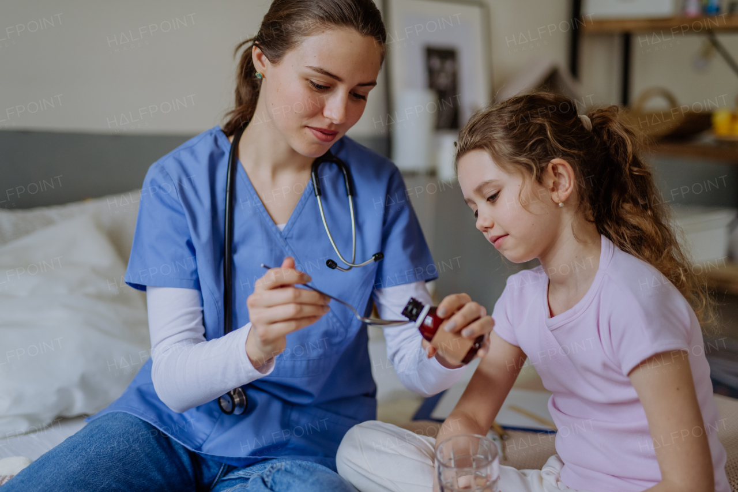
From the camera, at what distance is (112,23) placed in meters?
1.70

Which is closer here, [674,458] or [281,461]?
[674,458]

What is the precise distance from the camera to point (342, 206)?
1.18 m

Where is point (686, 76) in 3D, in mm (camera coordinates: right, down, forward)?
(1846, -986, 3434)

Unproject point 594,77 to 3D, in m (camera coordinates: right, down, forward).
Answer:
(1.28, -0.96, 3.36)

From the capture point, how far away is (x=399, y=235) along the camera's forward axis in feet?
3.91

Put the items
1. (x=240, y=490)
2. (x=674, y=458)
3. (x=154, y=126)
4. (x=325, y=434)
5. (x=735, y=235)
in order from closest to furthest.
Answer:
1. (x=674, y=458)
2. (x=240, y=490)
3. (x=325, y=434)
4. (x=154, y=126)
5. (x=735, y=235)

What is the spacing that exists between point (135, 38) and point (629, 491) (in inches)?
67.0

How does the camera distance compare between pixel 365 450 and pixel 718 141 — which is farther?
pixel 718 141

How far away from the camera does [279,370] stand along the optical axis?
1.07 meters

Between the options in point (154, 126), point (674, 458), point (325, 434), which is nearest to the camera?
point (674, 458)

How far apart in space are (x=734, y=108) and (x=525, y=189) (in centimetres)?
283

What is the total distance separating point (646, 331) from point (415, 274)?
47 centimetres

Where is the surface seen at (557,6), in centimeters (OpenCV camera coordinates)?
(101, -128, 316)

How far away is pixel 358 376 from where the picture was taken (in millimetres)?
1186

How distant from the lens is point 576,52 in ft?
10.5

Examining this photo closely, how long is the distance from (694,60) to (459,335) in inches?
130

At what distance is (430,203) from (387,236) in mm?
1382

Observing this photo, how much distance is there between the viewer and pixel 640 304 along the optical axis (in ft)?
2.75

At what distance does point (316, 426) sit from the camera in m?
1.11

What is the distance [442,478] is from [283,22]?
78 cm

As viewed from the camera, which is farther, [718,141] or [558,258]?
[718,141]

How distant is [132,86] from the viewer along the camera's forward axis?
1.76 metres
